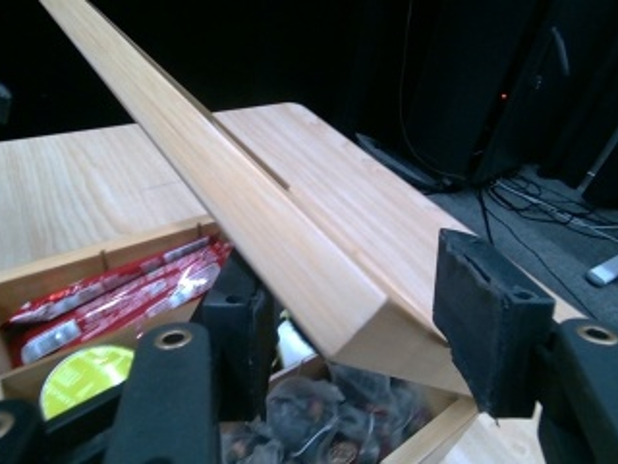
Measured in 3D, the distance from the point at (213,49) to the point at (197,362) is 133.5 centimeters.
The Euclidean distance from the point at (599,219) to the point at (12,352) measures 213.4 centimeters.
The estimated distance from the point at (145,358) to the point at (147,265) is 25.1 centimeters.
The estimated depth of the point at (147,265) from the camera is 29.8 centimeters.
